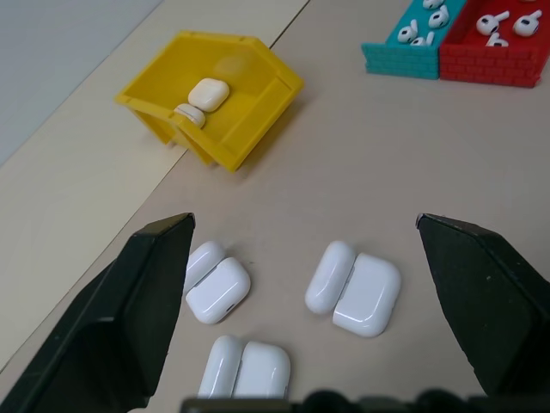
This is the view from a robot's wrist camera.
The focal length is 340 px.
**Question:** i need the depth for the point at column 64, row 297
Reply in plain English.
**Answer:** Its depth is about 14.0 in.

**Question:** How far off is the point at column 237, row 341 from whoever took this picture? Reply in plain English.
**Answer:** Roughly 9.2 in from the viewpoint.

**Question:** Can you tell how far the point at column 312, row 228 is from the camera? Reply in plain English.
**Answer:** I'd estimate 10.8 in.

